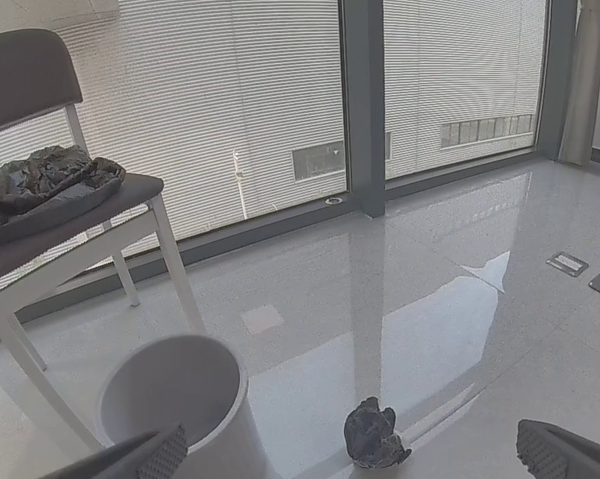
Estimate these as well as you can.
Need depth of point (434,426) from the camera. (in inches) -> The depth of point (434,426) is 23.0 inches.
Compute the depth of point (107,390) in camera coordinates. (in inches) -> Relative to the camera, point (107,390) sits at a depth of 18.4 inches.
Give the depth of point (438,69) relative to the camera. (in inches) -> The estimated depth of point (438,69) from the camera is 56.4 inches.
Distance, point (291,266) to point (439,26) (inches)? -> A straight line from point (291,266) to point (439,26) would be 48.7 inches long.
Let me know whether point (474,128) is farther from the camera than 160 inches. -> no
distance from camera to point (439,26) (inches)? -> Relative to the camera, point (439,26) sits at a depth of 52.8 inches.
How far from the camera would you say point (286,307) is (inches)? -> The photo places point (286,307) at a depth of 37.8 inches.
